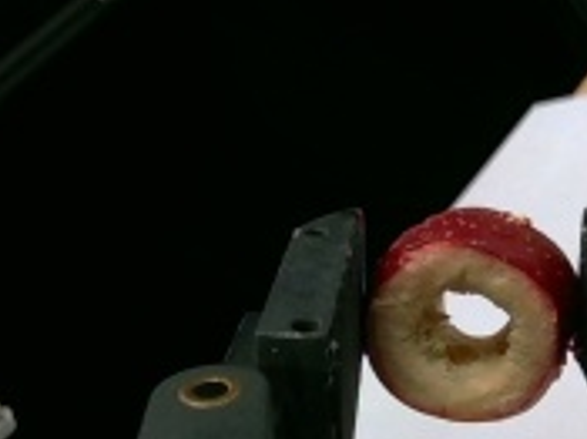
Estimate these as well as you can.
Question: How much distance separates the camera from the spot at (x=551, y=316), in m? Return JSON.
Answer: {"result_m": 0.080}

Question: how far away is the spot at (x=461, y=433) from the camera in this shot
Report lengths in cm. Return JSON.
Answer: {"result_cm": 36.3}

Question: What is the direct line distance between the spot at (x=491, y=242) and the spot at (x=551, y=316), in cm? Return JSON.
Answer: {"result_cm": 1.1}

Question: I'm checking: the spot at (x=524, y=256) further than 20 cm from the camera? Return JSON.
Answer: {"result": false}

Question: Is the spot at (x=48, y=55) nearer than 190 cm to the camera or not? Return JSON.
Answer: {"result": true}

